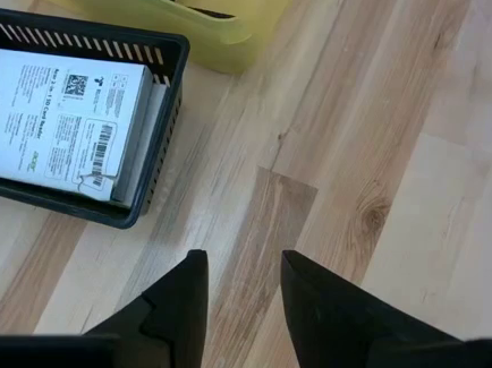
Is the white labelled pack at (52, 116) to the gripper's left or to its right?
Left
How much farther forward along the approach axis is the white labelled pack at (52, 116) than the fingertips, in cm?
About 13.3 centimeters
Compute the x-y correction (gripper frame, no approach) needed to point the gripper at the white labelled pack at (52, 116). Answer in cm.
10.9 centimeters left, then 3.0 centimeters up
